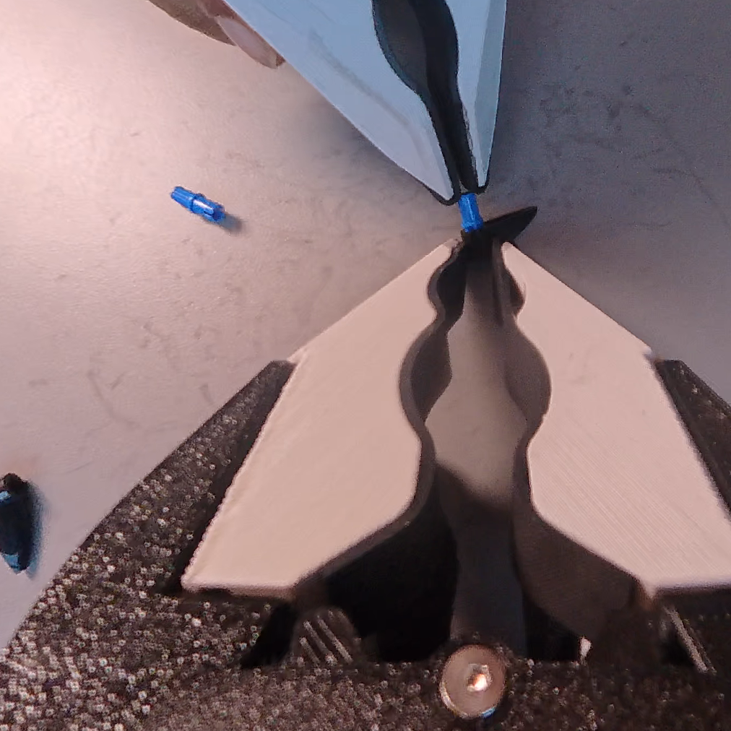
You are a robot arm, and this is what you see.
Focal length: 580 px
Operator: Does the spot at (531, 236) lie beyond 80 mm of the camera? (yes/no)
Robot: Yes.
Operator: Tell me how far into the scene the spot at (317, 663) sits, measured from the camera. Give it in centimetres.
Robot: About 6.2 cm.
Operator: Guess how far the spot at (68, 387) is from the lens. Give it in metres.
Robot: The depth is 0.173 m.
